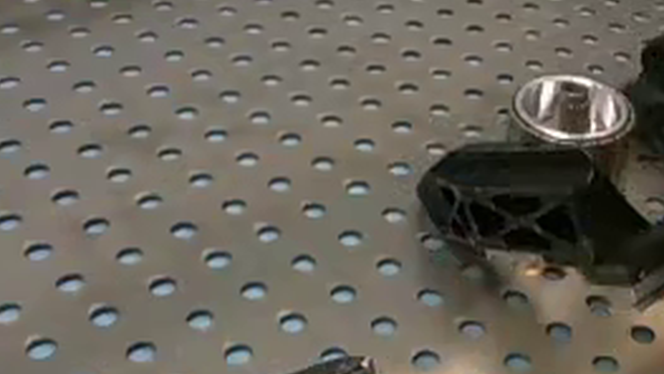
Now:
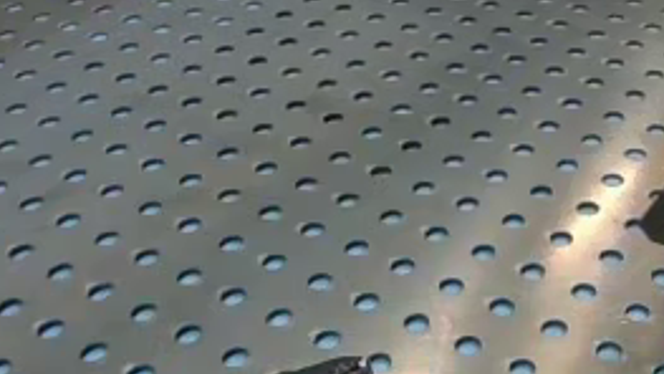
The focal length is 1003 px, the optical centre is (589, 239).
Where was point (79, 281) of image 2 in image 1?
[247, 219]
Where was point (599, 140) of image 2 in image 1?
out of view
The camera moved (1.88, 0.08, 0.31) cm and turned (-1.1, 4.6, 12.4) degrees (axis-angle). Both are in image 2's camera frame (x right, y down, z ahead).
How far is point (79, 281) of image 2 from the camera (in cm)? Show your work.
Match in image 1: (247, 219)
Lens distortion: small
Without the rotation = (247, 219) rotated by (1.1, -4.6, -12.4) degrees = (157, 284)
Disparity in x = 157 - 79 = 78 px
Pixels from centre = 157 - 589 = -432 px
Depth = (focal length * move right - pixels from centre * move ahead) / disparity = (1003 * 1.88 - (-432) * 0.31) / 78 = (1885.64 - (-133.92)) / 78 = 2019.56 / 78 = 25.9 cm
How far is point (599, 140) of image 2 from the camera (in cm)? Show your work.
Match in image 1: out of view, so can't triangulate
Depth by eye ≈ 30.8 cm
